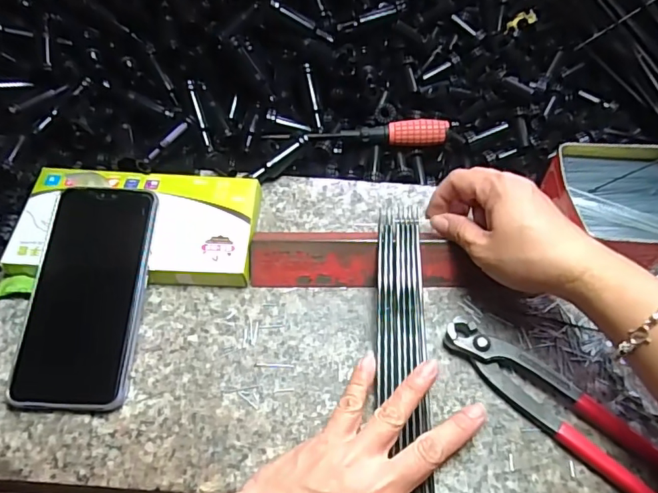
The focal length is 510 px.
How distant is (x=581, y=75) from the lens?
0.470 metres

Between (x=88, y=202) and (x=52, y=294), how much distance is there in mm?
72

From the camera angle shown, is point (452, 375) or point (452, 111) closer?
point (452, 375)

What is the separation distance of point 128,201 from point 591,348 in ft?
1.166

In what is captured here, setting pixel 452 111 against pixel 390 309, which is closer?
pixel 390 309

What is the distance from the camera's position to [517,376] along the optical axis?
35.3 centimetres

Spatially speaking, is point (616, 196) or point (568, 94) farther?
point (568, 94)

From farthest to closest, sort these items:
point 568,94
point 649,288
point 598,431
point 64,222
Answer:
point 568,94, point 64,222, point 598,431, point 649,288

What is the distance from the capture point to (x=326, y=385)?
1.149 ft

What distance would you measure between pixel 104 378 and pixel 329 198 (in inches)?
8.72

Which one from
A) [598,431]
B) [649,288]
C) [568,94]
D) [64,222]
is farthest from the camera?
[568,94]

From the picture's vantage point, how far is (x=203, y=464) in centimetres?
32.1

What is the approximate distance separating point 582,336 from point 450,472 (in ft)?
0.468

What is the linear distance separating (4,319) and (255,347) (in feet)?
0.597

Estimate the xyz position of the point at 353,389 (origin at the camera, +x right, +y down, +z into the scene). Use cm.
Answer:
(1.6, 9.2, 32.9)

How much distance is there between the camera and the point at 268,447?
32.8 centimetres

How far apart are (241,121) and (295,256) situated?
16.7 centimetres

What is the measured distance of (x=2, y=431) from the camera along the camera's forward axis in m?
0.331

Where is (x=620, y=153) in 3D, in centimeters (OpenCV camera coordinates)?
(24.5, -7.8, 42.5)

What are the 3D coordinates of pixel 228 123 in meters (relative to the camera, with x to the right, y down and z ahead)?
(-0.093, -0.114, 0.478)

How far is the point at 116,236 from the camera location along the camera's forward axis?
373 millimetres

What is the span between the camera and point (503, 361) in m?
0.352

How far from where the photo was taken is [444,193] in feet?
1.237
